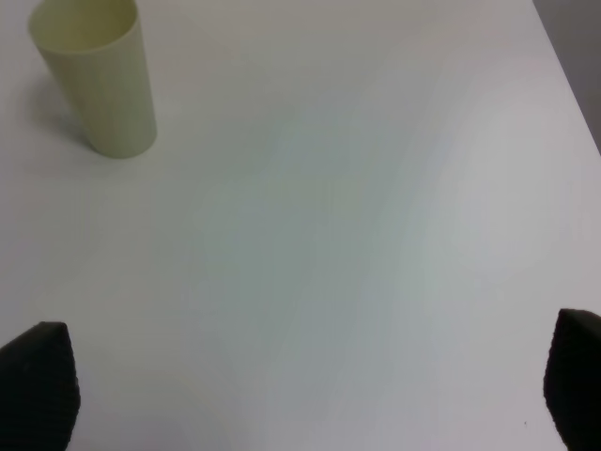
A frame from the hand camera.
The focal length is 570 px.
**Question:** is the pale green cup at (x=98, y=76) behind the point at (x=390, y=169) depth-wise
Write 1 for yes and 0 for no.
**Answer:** 0

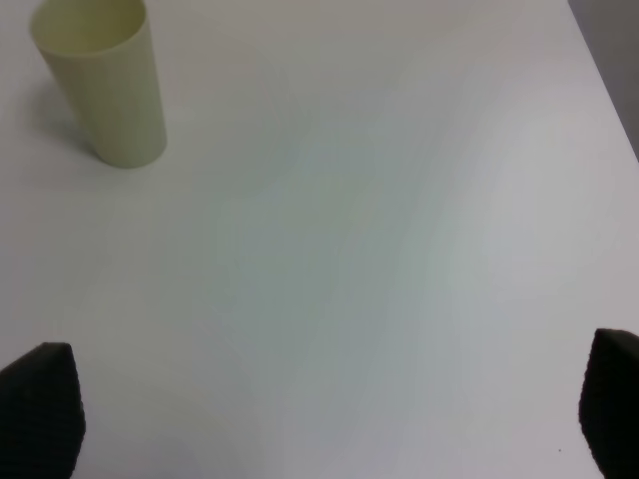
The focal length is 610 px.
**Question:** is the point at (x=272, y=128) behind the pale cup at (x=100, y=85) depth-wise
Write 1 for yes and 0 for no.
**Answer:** 1

